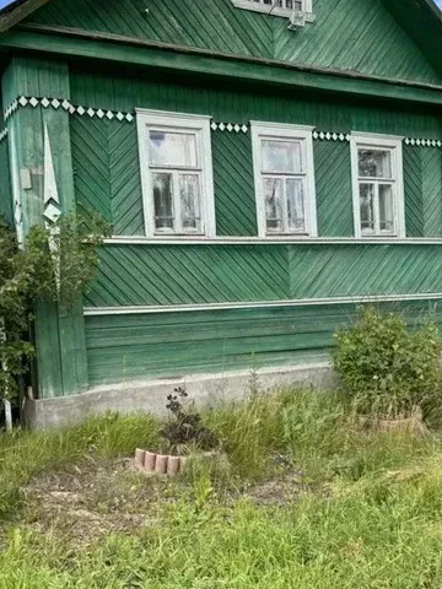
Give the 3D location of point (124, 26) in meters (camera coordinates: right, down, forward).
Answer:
(-1.07, -2.96, 6.99)

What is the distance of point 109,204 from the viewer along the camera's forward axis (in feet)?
22.3

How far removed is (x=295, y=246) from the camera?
8.06 meters

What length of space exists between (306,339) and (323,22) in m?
4.24

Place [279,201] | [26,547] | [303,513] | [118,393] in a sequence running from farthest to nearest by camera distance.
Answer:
[279,201], [118,393], [303,513], [26,547]

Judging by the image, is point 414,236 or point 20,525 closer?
point 20,525

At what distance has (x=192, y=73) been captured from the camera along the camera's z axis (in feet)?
23.7

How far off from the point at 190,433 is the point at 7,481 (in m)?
1.67

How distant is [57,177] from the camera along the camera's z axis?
6287 mm

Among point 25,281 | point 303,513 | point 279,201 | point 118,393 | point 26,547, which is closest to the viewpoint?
point 26,547

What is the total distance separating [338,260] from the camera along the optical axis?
332 inches

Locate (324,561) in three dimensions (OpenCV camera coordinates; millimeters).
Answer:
(570, 1473, 3376)

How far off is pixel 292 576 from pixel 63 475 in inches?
92.9

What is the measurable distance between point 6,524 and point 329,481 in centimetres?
254

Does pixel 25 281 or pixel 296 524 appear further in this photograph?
pixel 25 281

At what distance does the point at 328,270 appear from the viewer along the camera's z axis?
8.34 meters

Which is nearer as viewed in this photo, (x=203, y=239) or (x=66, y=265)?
(x=66, y=265)

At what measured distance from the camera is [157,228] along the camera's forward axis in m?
7.10

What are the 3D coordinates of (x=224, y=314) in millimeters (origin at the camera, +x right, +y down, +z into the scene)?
(32, 251, 7512)

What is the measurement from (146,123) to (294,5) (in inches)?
113

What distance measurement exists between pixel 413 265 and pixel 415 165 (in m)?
1.50

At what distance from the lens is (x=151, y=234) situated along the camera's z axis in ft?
22.9

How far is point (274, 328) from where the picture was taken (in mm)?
7879
